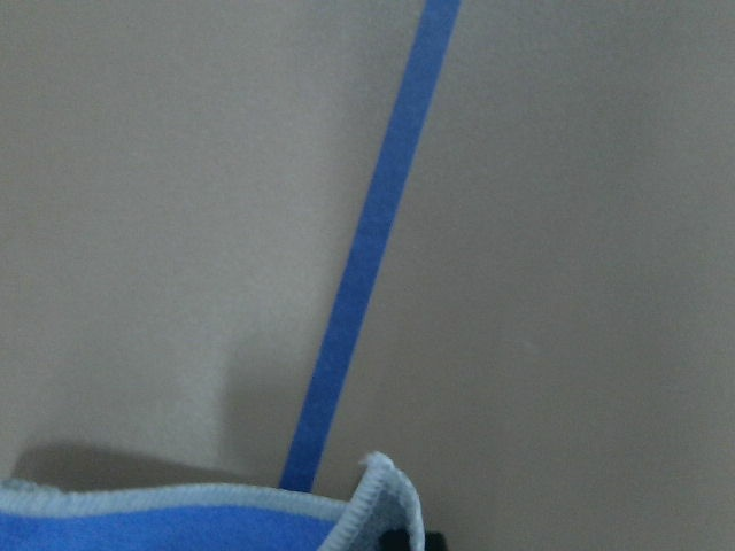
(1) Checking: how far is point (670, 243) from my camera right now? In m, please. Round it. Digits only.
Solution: 0.17
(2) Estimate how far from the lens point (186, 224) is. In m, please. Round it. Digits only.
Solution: 0.16
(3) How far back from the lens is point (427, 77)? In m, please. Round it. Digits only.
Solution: 0.16
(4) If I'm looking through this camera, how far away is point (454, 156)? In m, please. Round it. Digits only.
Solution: 0.16
